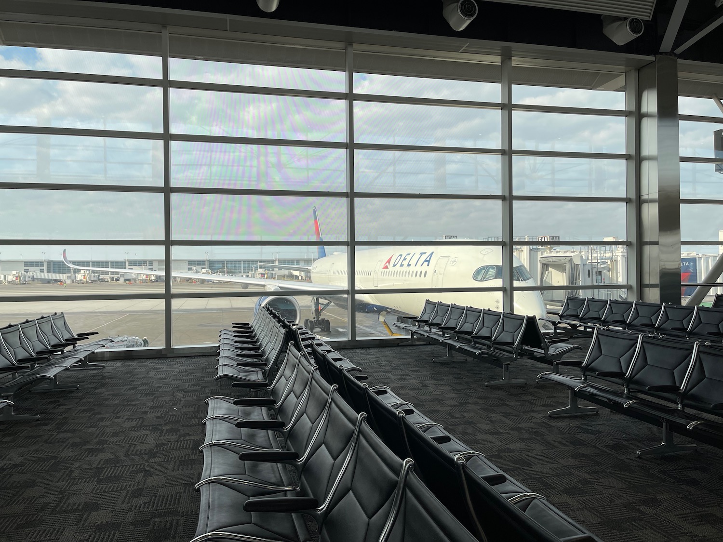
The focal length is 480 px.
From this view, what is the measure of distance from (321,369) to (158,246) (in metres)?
5.02

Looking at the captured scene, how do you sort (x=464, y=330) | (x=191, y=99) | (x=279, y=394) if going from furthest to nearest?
(x=191, y=99) → (x=464, y=330) → (x=279, y=394)

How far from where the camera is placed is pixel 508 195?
8.67 metres

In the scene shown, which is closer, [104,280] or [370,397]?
[370,397]

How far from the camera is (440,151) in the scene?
8.52 metres

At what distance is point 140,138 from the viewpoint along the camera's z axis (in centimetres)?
732

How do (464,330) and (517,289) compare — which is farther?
(517,289)

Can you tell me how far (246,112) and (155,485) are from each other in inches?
248

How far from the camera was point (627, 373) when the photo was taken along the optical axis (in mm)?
3719

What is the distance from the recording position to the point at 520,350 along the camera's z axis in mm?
5438

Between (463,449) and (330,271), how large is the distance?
5.79m

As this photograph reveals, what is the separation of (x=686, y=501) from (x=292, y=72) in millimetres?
7708

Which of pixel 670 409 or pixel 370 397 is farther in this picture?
pixel 670 409

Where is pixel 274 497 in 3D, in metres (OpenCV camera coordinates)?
(-0.34, 0.89, 1.87)

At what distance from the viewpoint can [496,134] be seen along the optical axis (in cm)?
879

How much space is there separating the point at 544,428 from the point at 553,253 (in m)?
5.73

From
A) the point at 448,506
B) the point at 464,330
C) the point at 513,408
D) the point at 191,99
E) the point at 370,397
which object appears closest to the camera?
the point at 448,506

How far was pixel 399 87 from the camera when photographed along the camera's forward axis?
8422mm

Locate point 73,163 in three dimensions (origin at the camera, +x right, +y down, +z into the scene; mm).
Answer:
(-4289, -1603, 7121)

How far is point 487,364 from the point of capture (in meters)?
6.63

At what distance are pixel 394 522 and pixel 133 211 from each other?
7.26 m

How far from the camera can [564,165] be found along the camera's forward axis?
9062 millimetres

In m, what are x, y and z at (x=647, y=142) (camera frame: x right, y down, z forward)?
(5.47, -2.46, 9.15)
